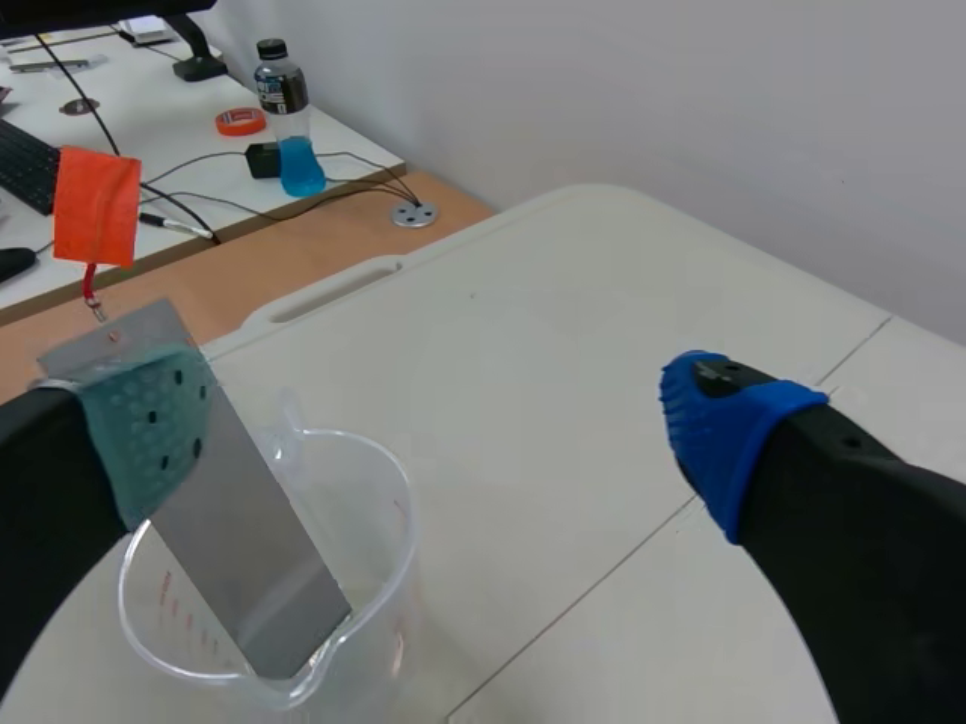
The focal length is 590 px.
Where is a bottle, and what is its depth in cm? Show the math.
Position in the image: (283, 97)
Edge pixels: (269, 39), (308, 195)
Size in pixels = √((308 - 269)² + (195 - 39)²) = 161 px
Real size ≈ 22.1 cm
Distance from the camera = focal length · real size / size in pixels = 590 · 22.1 / 161 = 81.0 cm
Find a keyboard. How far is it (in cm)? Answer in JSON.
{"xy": [27, 162], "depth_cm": 98.8}
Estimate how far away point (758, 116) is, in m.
0.547
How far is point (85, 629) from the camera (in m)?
0.255
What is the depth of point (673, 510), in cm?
29.7
